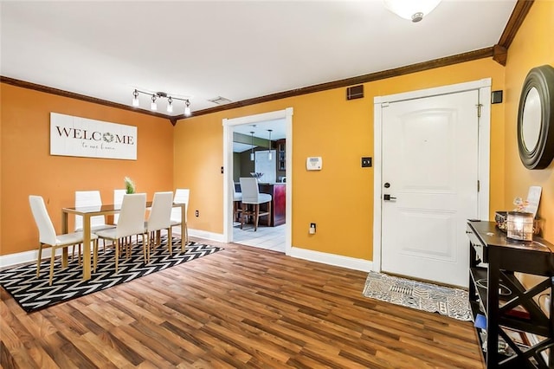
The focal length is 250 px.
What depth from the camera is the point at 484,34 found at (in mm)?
2219

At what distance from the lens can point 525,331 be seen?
136 centimetres

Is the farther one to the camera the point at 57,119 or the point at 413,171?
the point at 57,119

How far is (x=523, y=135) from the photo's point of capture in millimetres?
1828

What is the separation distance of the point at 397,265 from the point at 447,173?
1178mm

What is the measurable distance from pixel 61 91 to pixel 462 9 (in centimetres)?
495

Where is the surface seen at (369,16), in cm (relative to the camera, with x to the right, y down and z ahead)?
(73, -133, 198)

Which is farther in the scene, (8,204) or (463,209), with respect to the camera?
(8,204)

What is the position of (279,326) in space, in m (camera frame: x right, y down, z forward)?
(0.02, 1.13, 1.99)

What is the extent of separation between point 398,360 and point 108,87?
451cm

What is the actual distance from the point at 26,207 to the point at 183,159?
2.45 metres

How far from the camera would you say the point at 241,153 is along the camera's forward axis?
10.1m

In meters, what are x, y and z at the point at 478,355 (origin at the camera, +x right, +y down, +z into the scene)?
(1.34, 1.14, 1.66)

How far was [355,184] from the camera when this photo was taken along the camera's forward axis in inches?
127

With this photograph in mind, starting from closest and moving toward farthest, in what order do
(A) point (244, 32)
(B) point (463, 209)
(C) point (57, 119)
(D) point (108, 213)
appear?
(A) point (244, 32) → (B) point (463, 209) → (D) point (108, 213) → (C) point (57, 119)

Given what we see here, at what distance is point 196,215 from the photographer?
16.4 ft

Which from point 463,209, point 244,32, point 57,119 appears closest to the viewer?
point 244,32

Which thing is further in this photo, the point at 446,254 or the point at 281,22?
the point at 446,254

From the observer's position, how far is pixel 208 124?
476 cm

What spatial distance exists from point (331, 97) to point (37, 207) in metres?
3.75

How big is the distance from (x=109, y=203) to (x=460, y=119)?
17.1 feet

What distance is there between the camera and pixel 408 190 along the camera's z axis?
2.88 m

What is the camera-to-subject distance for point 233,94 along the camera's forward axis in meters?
3.91
